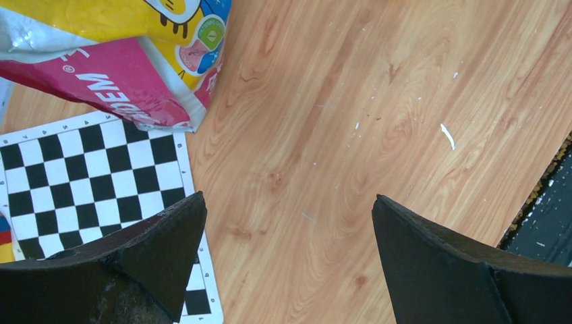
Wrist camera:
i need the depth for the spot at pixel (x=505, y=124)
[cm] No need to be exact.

33 centimetres

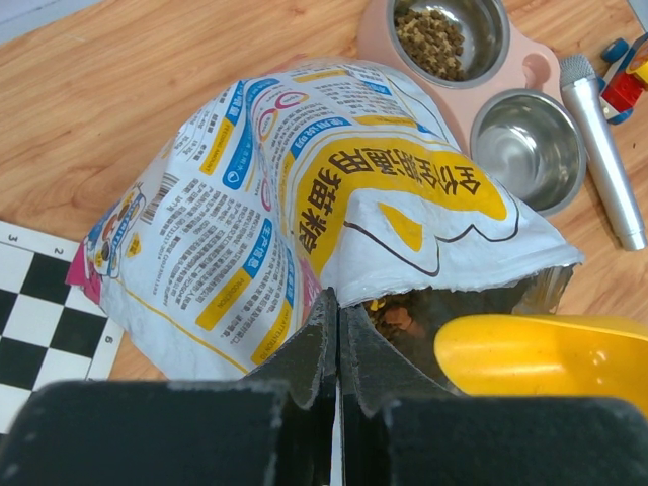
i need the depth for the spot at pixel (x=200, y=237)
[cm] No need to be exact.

24 centimetres

